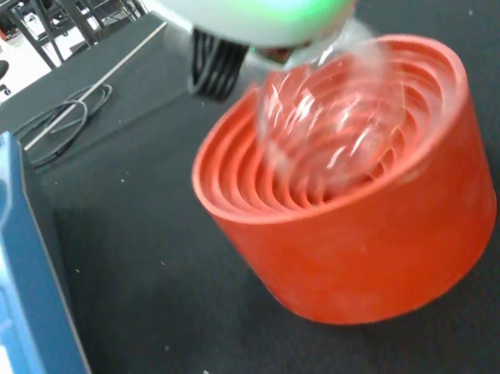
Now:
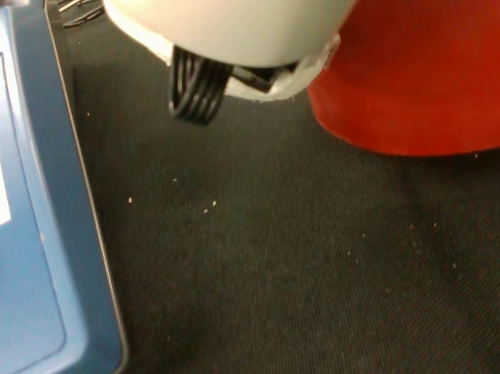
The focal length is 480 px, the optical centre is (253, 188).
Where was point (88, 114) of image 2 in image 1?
[77, 270]
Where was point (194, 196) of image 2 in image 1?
[186, 365]
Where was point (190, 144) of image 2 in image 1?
[175, 302]
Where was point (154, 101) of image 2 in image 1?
[135, 251]
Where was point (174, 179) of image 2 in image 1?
[166, 347]
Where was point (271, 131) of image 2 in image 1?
[245, 284]
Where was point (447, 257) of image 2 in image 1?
out of view
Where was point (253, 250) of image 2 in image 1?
out of view
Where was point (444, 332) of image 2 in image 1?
out of view
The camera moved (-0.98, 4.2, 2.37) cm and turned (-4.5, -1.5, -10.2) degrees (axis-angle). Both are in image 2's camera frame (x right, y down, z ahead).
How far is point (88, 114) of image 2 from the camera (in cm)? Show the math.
Same point in image 1: (77, 270)
Lens distortion: small
Corrected for the turn = (77, 270) rotated by (4.5, 1.5, 10.2) degrees = (84, 201)
Shift in y = 201 − 114 = 87 px
Pixels from centre = 201 − 188 = 13 px
Depth = (focal length × move down − pixels from centre × move ahead) ÷ shift = (480 × 4.2 − 13 × 2.37) ÷ 87 = (2016 − 30.81) ÷ 87 = 1985.19 ÷ 87 = 22.8 cm
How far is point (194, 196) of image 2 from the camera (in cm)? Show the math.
Same point in image 1: (186, 365)
Lens distortion: small
Corrected for the turn = (186, 365) rotated by (4.5, 1.5, 10.2) degrees = (174, 310)
Shift in y = 310 − 196 = 114 px
Pixels from centre = 310 − 188 = 122 px
Depth = (focal length × move down − pixels from centre × move ahead) ÷ shift = (480 × 4.2 − 122 × 2.37) ÷ 114 = (2016 − 289.14) ÷ 114 = 1726.86 ÷ 114 = 15.1 cm
